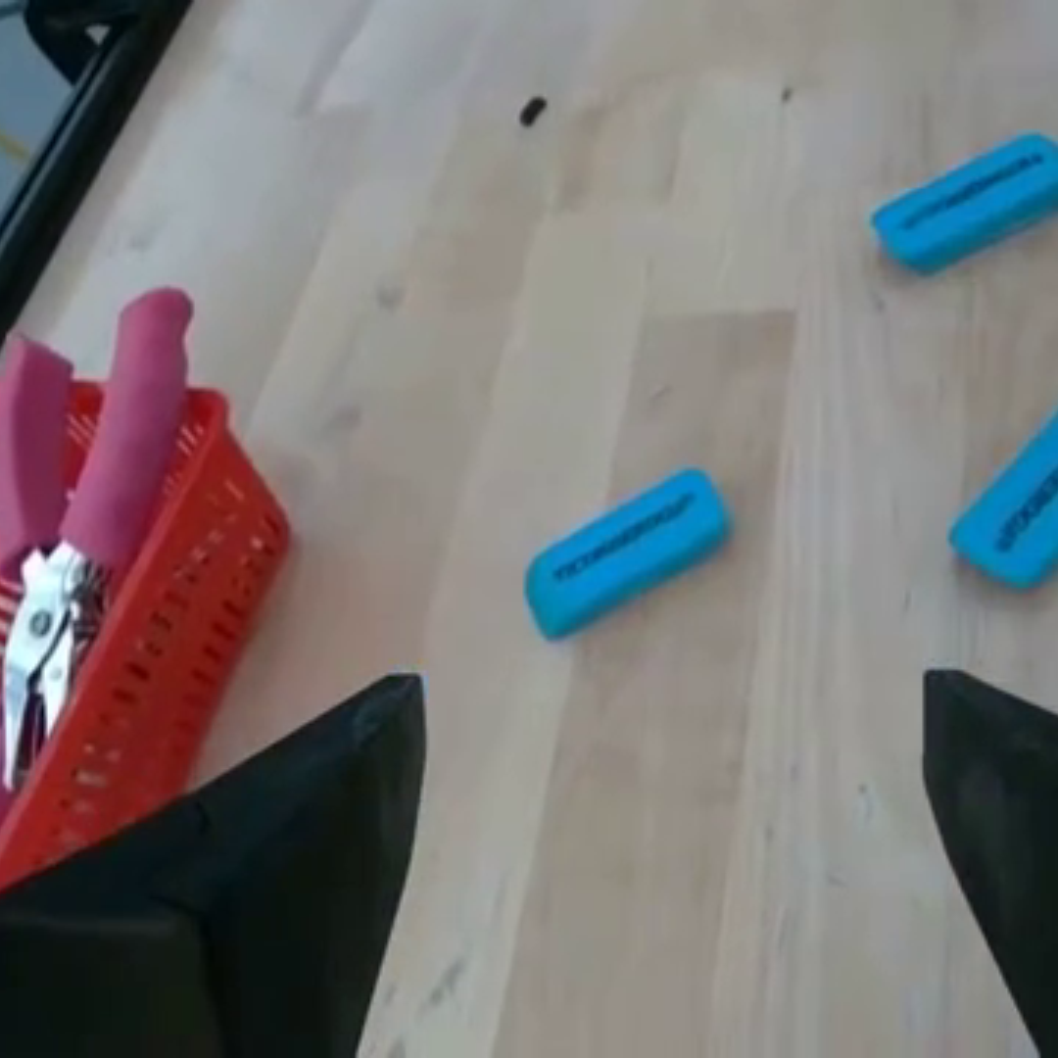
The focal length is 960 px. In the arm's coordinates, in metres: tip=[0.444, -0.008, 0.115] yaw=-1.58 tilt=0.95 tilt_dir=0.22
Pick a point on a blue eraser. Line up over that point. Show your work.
Blue eraser: pixel (1035, 512)
Spot straight below the gripper: (794, 902)
Gap right in the image ≈ 0.064 m
Gap up in the image ≈ 0.077 m
Image right, in the arm's axes = (cos(yaw), sin(yaw)) = (cos(-1.58), sin(-1.58)) = (-0.009, -1.000)
Image up, in the arm's axes = (-sin(yaw), cos(yaw)) = (1.000, -0.009)
Move = gap right · image right + gap up · image up = 0.064 · (-0.009, -1.000) + 0.077 · (1.000, -0.009) = (0.076, -0.065) m
Goal = tip + move = (0.444, -0.008) + (0.076, -0.065) = (0.520, -0.073) m
Length of the move = √(0.076² + (-0.065)²) = 0.100 m
Lined up before moving (within 0.02 m)? 0.100 ≥ 0.02, so no
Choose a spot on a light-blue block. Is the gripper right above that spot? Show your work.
Light-blue block: pixel (1024, 180)
Spot straight below the gripper: (794, 902)
Gap right in the image ≈ 0.085 m
Gap up in the image ≈ 0.176 m
Image right, in the arm's axes = (cos(yaw), sin(yaw)) = (cos(-1.58), sin(-1.58)) = (-0.009, -1.000)
Image up, in the arm's axes = (-sin(yaw), cos(yaw)) = (1.000, -0.009)
Move = gap right · image right + gap up · image up = 0.085 · (-0.009, -1.000) + 0.176 · (1.000, -0.009) = (0.175, -0.087) m
Goal = tip + move = (0.444, -0.008) + (0.175, -0.087) = (0.619, -0.095) m
Length of the move = √(0.175² + (-0.087)²) = 0.195 m
Lined up (within 0.02 m)? 0.195 ≥ 0.02, so no
